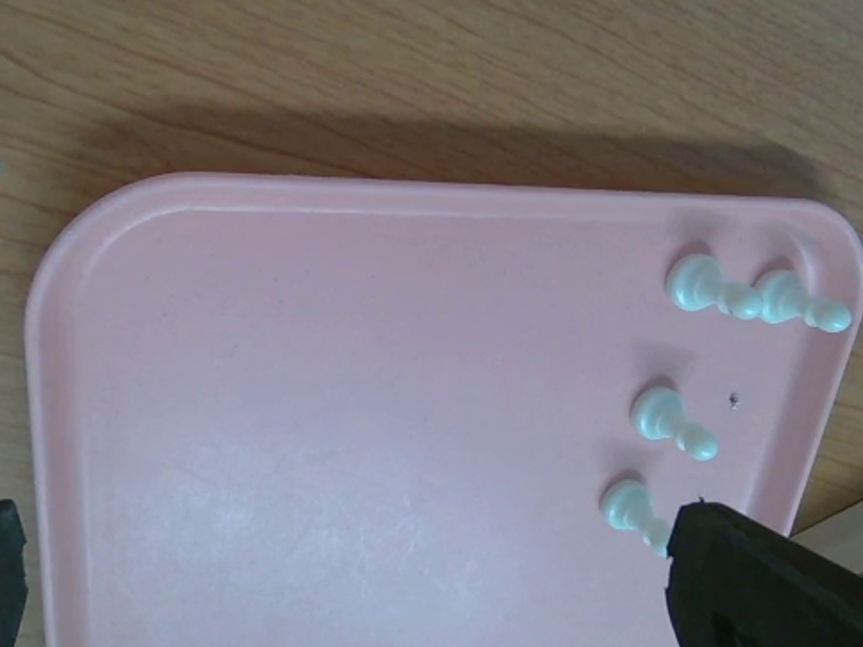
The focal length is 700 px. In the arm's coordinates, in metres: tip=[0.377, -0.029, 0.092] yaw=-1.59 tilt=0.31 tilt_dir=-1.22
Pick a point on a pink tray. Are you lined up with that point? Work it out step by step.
Pink tray: pixel (331, 406)
Where the gripper would land: (254, 342)
Gap right in the picture ≈ 0.018 m
Gap up in the picture ≈ -0.019 m
Picture right, in the arm's axes = (cos(yaw), sin(yaw)) = (cos(-1.59), sin(-1.59)) = (-0.019, -1.000)
Picture up, in the arm's axes = (-sin(yaw), cos(yaw)) = (1.000, -0.019)
Move = gap right · picture right + gap up · picture up = 0.018 · (-0.019, -1.000) + (-0.019) · (1.000, -0.019) = (-0.019, -0.018) m
Target = tip + move = (0.377, -0.029) + (-0.019, -0.018) = (0.358, -0.047) m
Distance to move = √((-0.019)² + (-0.018)²) = 0.026 m
Lined up (within 0.02 m)? 0.026 ≥ 0.02, so no
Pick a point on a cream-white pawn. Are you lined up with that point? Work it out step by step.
Cream-white pawn: pixel (787, 301)
Where the gripper would land: (254, 342)
Gap right in the picture ≈ 0.148 m
Gap up in the picture ≈ 0.000 m
Picture right, in the arm's axes = (cos(yaw), sin(yaw)) = (cos(-1.59), sin(-1.59)) = (-0.019, -1.000)
Picture up, in the arm's axes = (-sin(yaw), cos(yaw)) = (1.000, -0.019)
Move = gap right · picture right + gap up · picture up = 0.148 · (-0.019, -1.000) + 0.000 · (1.000, -0.019) = (-0.003, -0.148) m
Target = tip + move = (0.377, -0.029) + (-0.003, -0.148) = (0.374, -0.177) m
Distance to move = √((-0.003)² + (-0.148)²) = 0.148 m
Lined up (within 0.02 m)? 0.148 ≥ 0.02, so no
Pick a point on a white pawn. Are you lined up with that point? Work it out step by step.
White pawn: pixel (695, 283)
Where the gripper would land: (254, 342)
Gap right in the picture ≈ 0.118 m
Gap up in the picture ≈ 0.007 m
Picture right, in the arm's axes = (cos(yaw), sin(yaw)) = (cos(-1.59), sin(-1.59)) = (-0.019, -1.000)
Picture up, in the arm's axes = (-sin(yaw), cos(yaw)) = (1.000, -0.019)
Move = gap right · picture right + gap up · picture up = 0.118 · (-0.019, -1.000) + 0.007 · (1.000, -0.019) = (0.005, -0.118) m
Target = tip + move = (0.377, -0.029) + (0.005, -0.118) = (0.382, -0.147) m
Distance to move = √(0.005² + (-0.118)²) = 0.118 m
Lined up (within 0.02 m)? 0.118 ≥ 0.02, so no
